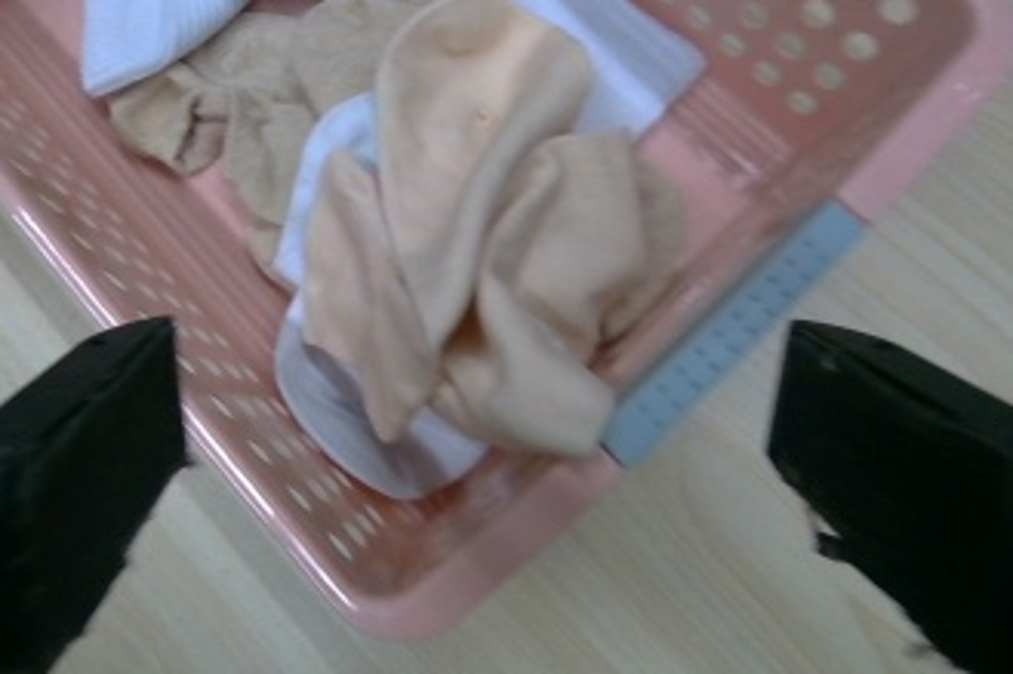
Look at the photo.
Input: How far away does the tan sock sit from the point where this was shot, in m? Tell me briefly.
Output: Close to 0.237 meters.
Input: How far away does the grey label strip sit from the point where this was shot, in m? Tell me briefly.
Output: Close to 0.148 meters.
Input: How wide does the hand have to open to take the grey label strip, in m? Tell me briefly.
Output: Around 0.011 meters, I'd say.
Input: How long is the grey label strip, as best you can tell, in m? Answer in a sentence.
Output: I make the grey label strip about 0.078 meters.
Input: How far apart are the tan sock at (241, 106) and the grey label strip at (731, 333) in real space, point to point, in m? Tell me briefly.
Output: Just about 0.176 meters.
